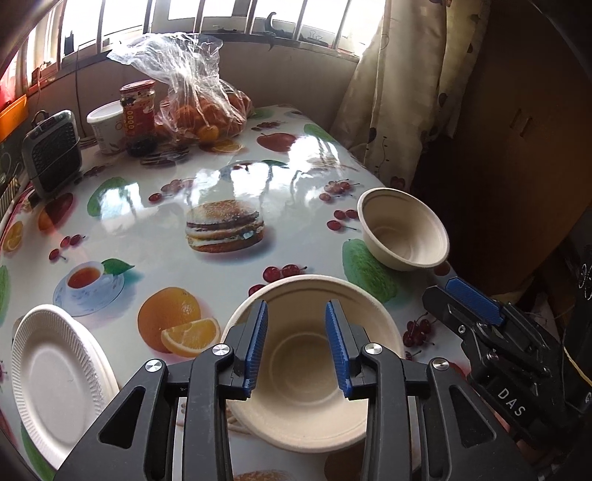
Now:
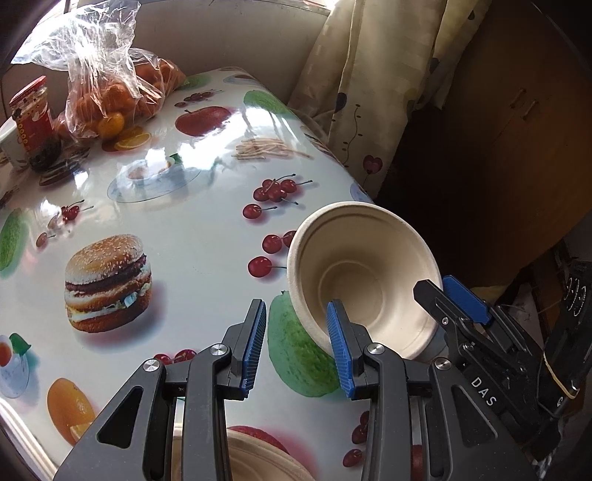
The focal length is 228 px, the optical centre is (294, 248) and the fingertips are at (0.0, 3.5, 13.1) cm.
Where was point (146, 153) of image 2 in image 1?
[240, 157]
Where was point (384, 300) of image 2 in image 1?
[413, 252]
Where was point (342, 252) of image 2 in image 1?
[381, 220]
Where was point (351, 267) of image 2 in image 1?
[388, 230]
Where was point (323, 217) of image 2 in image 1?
[372, 194]
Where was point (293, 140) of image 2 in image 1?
[344, 159]
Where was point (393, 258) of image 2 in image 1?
[416, 226]
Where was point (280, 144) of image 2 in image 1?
[336, 161]
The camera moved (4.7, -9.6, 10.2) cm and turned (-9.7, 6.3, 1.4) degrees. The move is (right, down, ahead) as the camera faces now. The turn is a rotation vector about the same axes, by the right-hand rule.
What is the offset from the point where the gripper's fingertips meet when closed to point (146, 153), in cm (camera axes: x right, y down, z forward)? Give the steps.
Match in image 1: (240, 157)
Lens distortion: too large to triangulate
Depth by eye: about 21.4 cm
Right of the camera: about -17.8 cm
Down from the camera: about -11.4 cm
Offset = (right, down, depth) - fingertips = (-17.8, -11.4, 21.4) - (0.0, 3.5, 13.1) = (-17.8, -14.9, 8.3) cm
Would the fingertips close on that exact spot? no
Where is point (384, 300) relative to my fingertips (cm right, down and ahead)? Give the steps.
Match in image 1: (413, 252)
Lens distortion: significant, but it mostly cancels in the depth
Without the rotation = (413, 252) rotated by (9.7, -6.3, -1.4) degrees = (383, 211)
Shift in y = 211 - 300 = -89 px
Pixels from centre = 211 - 248 = -37 px
Depth = (focal length * move down - pixels from centre * move ahead) / shift = (228 * (-9.6) - (-37) * 10.2) / (-89) = (-2188.8 - (-377.4)) / (-89) = -1811.4 / (-89) = 20.4 cm
Right of the camera: about 8.7 cm
Down from the camera: about 5.0 cm
Offset = (right, down, depth) - fingertips = (8.7, 5.0, 20.4) - (0.0, 3.5, 13.1) = (8.7, 1.5, 7.3) cm
Would the fingertips close on that exact spot? no
